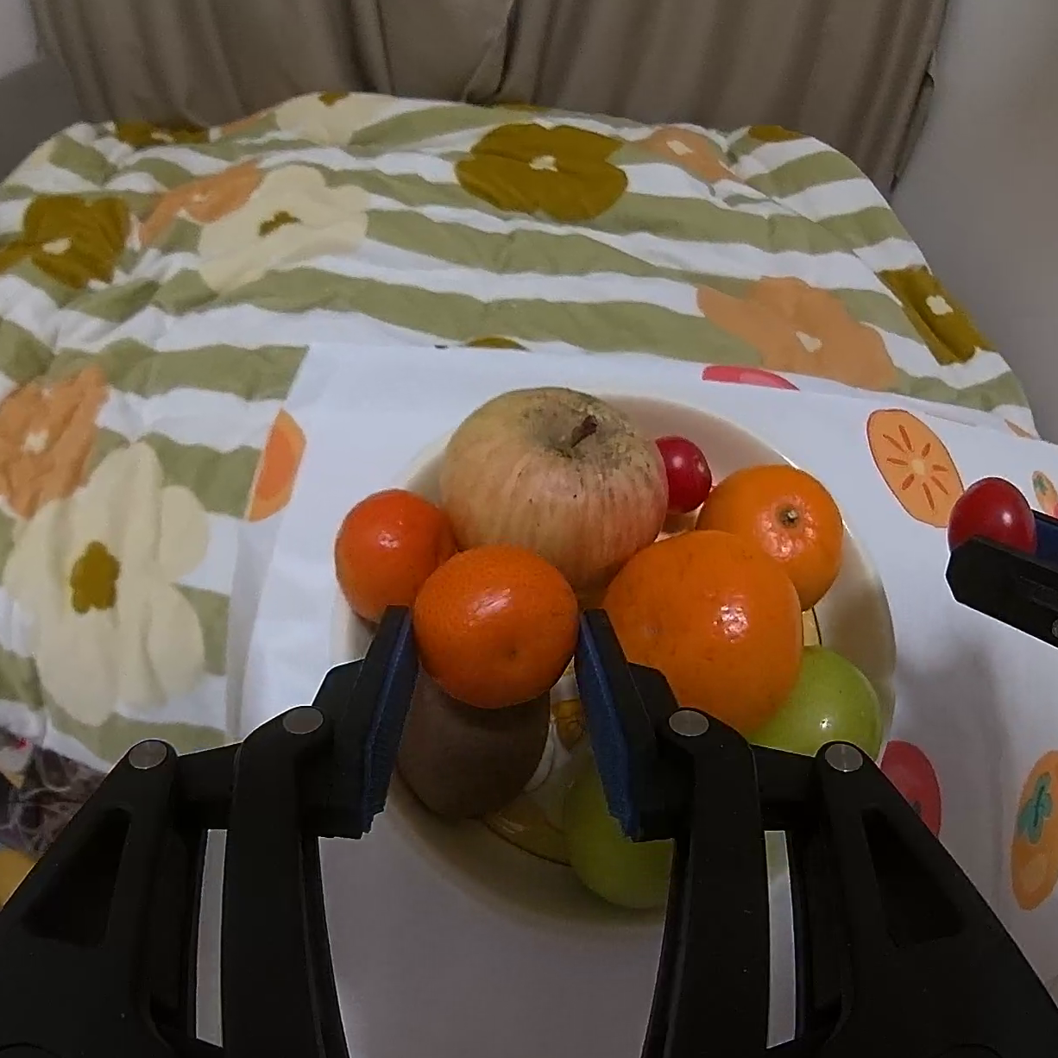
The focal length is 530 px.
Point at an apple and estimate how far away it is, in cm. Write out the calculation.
Pixel: (545, 470)
Edge pixels: (450, 441), (661, 526)
Apparent size = √((661 - 450)² + (526 - 441)²) = 227 px
Real size ≈ 6.8 cm
Distance from the camera = focal length · real size / apparent size = 530 · 6.8 / 227 = 15.9 cm
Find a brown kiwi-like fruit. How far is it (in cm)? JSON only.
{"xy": [464, 758], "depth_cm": 13.2}
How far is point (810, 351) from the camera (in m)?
0.547
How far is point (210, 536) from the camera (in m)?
0.424
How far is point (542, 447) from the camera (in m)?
0.150
